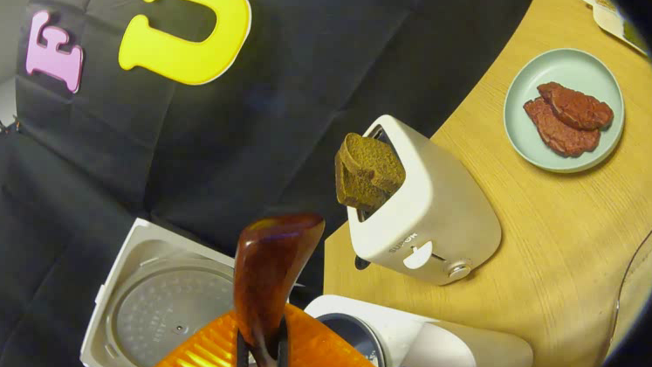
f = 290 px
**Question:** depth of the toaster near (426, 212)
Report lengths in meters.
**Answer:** 0.250 meters

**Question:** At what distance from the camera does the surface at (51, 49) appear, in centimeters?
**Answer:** 41.2 centimeters

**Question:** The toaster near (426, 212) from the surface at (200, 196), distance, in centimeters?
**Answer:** 63.2 centimeters

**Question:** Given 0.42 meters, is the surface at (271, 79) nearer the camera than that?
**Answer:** no

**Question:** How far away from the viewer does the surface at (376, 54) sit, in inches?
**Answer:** 19.8 inches

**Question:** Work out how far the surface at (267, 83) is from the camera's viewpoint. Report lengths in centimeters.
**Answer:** 54.6 centimeters

